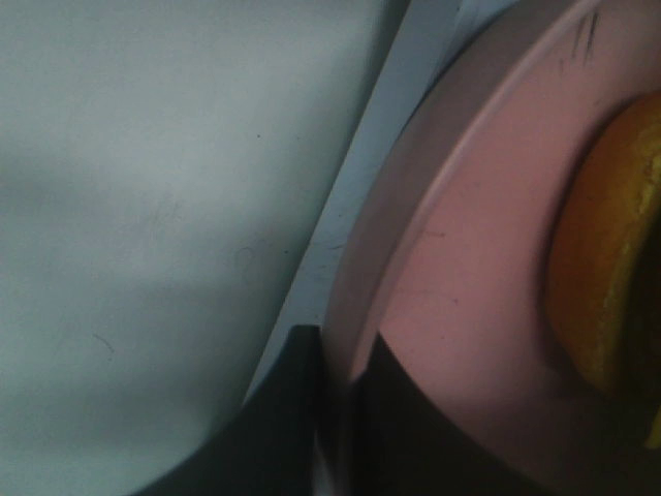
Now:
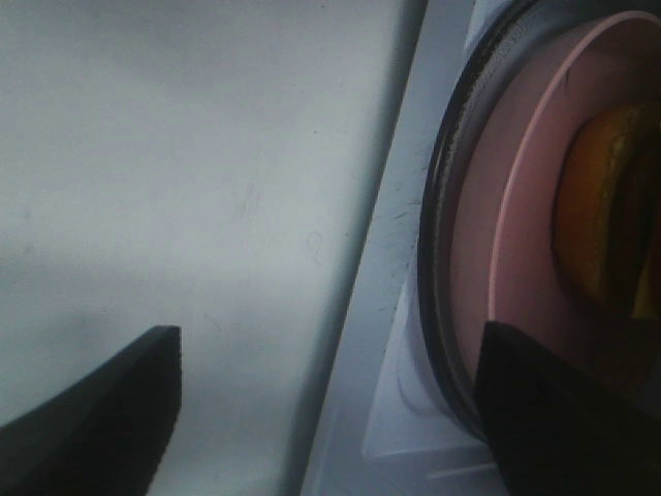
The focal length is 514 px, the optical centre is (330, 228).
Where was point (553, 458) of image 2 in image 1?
on the gripper
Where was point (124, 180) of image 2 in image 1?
out of view
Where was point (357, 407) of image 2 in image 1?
hidden
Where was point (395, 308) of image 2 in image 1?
hidden
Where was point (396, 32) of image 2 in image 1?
[371, 27]
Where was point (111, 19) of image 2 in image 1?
out of view
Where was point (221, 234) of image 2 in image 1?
[124, 244]
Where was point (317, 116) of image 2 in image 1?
[260, 117]
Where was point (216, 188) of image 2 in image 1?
[120, 192]
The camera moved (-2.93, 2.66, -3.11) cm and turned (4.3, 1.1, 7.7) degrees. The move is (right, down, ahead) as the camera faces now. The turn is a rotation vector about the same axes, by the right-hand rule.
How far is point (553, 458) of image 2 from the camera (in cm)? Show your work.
In image 1: it moves with the camera, so can't triangulate
Estimated depth ≈ 8.8 cm
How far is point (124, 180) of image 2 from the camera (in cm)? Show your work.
In image 1: out of view, so can't triangulate
Estimated depth ≈ 18.4 cm
